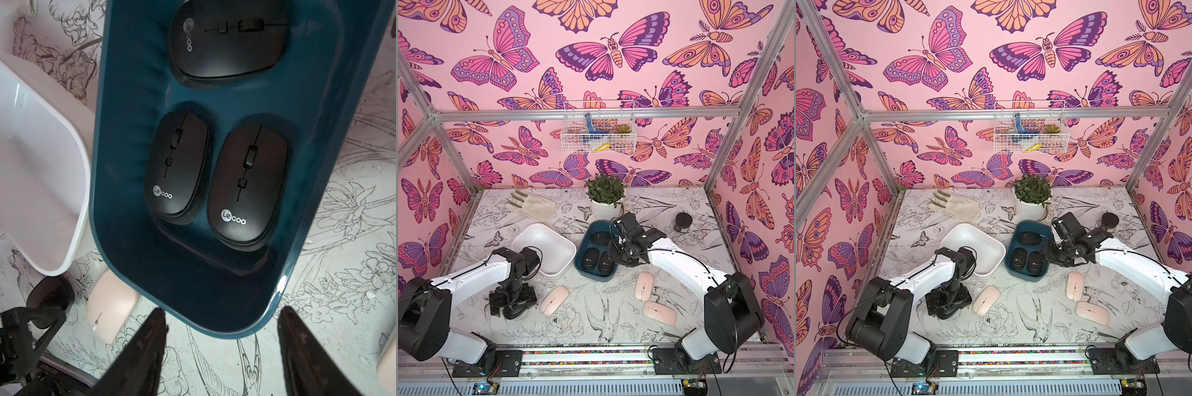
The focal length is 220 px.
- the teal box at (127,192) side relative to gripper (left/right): left
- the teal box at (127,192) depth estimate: 21 cm
